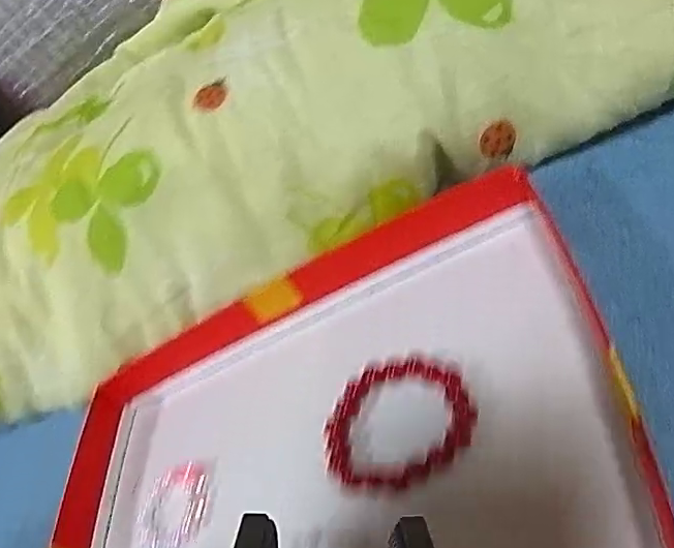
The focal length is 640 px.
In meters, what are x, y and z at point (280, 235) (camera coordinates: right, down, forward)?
(-0.029, -0.020, 0.324)

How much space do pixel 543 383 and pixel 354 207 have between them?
0.13 metres

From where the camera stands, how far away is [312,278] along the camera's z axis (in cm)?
31.3

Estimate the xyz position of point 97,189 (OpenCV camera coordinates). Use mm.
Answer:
(-137, -52, 348)

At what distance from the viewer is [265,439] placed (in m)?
0.28

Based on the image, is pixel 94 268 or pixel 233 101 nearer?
pixel 233 101

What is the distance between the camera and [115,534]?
0.29m

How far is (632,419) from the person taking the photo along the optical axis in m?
0.17

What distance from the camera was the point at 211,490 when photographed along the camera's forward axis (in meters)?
0.28

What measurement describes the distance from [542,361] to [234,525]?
0.471 feet

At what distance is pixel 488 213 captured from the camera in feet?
0.94

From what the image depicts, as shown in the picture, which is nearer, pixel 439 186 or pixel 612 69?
pixel 612 69

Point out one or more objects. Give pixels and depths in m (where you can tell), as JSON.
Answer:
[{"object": "dark red bracelet", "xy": [400, 428]}, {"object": "box", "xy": [311, 287], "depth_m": 0.315}]

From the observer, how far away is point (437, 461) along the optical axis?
0.721 ft

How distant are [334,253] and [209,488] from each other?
0.12 m

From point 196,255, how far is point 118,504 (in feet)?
0.46

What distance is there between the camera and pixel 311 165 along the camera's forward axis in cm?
30.5
